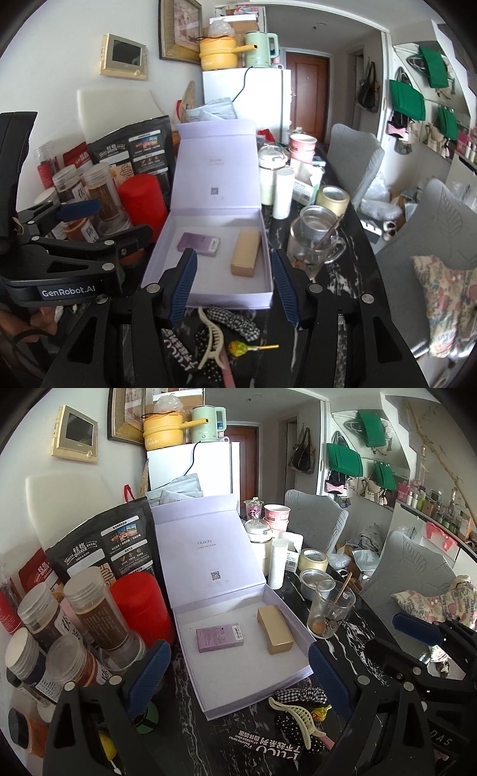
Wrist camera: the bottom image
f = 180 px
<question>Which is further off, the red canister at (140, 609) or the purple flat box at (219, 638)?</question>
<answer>the purple flat box</answer>
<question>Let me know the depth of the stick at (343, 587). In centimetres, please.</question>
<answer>33.8 cm</answer>
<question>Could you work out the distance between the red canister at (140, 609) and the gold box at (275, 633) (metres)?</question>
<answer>0.243 m</answer>
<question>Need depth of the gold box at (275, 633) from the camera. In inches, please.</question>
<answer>13.2 in</answer>
